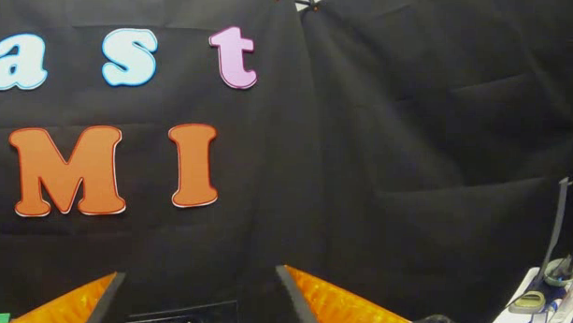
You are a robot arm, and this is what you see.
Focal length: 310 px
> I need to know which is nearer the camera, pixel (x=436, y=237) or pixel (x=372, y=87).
Pixel (x=436, y=237)
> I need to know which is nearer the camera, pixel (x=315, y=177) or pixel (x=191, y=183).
Pixel (x=191, y=183)
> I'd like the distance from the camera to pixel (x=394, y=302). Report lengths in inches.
40.3 inches
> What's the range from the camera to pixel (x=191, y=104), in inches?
40.1 inches
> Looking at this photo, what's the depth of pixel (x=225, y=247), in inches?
40.6 inches
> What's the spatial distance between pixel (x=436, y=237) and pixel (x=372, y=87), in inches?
27.0 inches
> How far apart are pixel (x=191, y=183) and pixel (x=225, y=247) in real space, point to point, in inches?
11.6 inches
